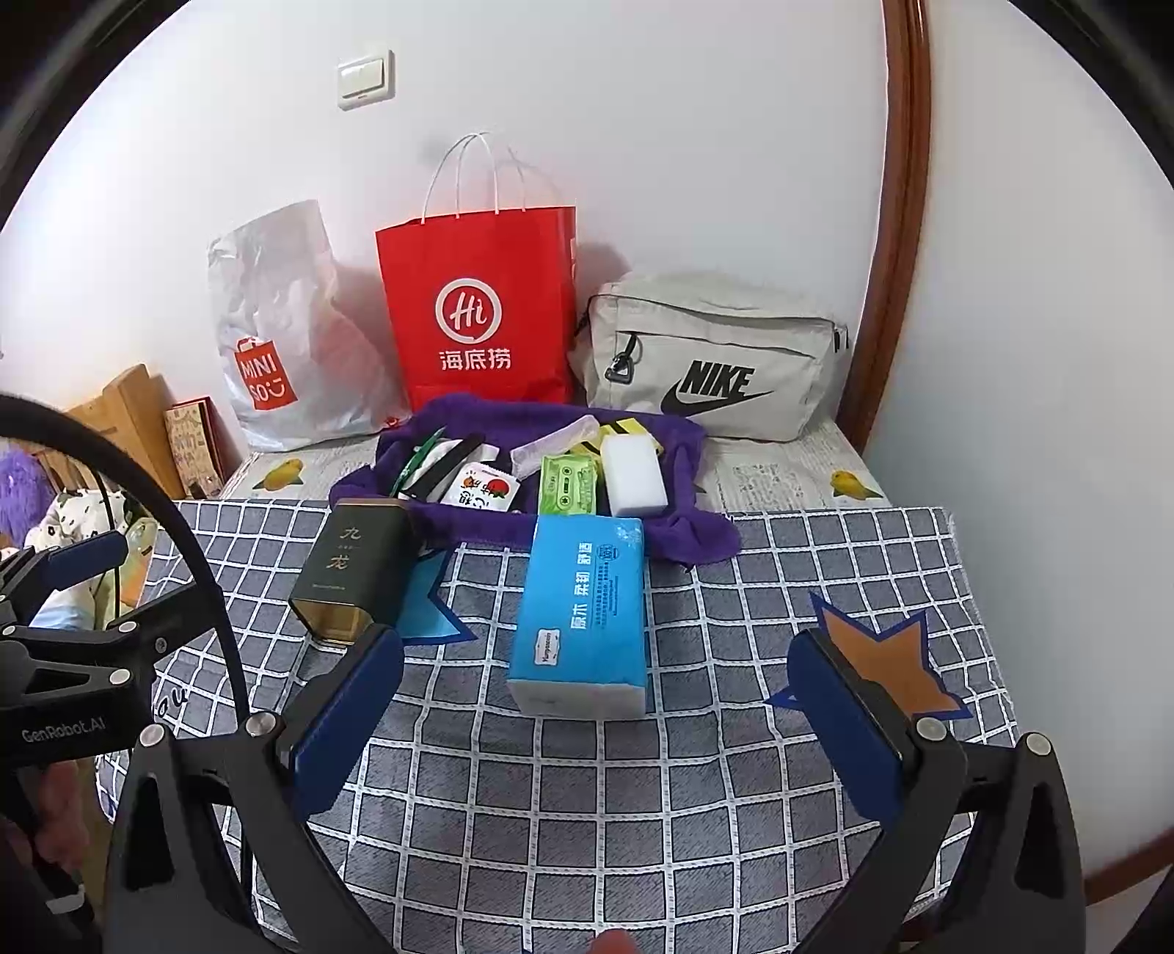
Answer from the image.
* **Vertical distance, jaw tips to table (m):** 0.20
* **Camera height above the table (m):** 0.31
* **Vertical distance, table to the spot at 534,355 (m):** 0.10
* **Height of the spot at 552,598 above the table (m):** 0.06
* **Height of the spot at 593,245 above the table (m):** 0.21
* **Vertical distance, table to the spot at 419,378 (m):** 0.06
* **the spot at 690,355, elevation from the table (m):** 0.11
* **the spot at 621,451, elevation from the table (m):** 0.06
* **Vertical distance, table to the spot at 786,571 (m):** 0.00
